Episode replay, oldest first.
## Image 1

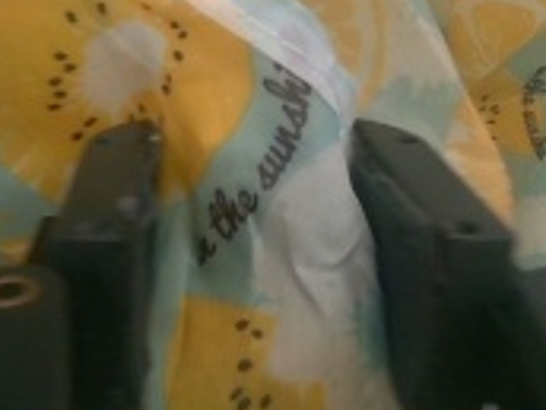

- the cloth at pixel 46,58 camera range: 9.2 centimetres.
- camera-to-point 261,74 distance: 8.9 centimetres.
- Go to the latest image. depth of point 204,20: 8.9 centimetres.
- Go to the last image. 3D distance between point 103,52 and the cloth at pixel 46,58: 0.8 centimetres.
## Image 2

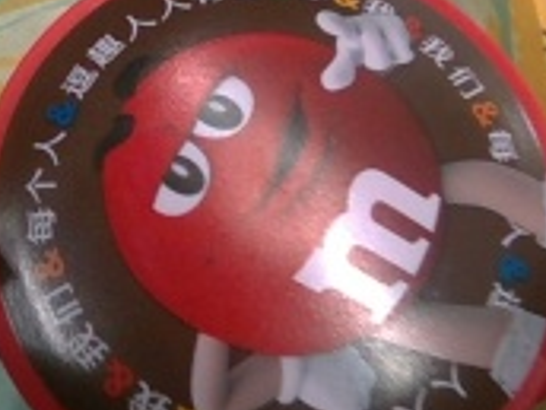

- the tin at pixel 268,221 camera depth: 6.1 centimetres.
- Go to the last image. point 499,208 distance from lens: 6.4 centimetres.
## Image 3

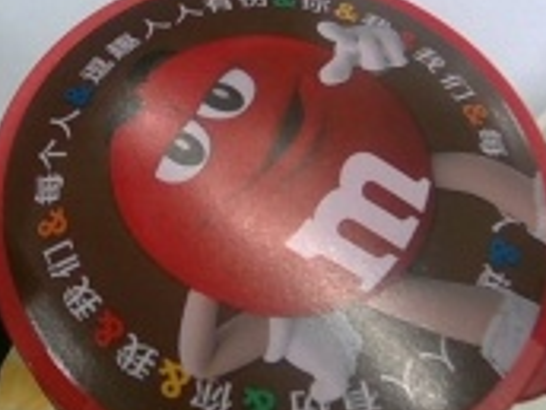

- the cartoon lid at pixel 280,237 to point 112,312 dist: 2.0 centimetres.
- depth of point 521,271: 7.9 centimetres.
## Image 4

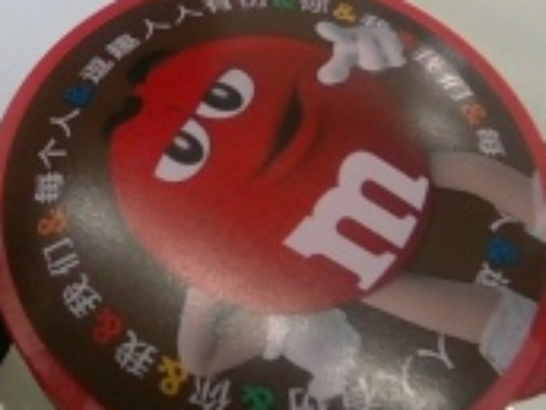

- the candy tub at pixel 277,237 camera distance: 7.7 centimetres.
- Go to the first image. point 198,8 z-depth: 8.9 centimetres.
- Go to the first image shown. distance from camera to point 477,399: 8.1 centimetres.
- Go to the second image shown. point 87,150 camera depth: 6.2 centimetres.
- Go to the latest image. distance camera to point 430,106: 8.6 centimetres.
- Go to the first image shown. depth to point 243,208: 8.6 centimetres.
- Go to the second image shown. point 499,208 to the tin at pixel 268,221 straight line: 2.1 centimetres.
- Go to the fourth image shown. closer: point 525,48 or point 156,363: Point 156,363.
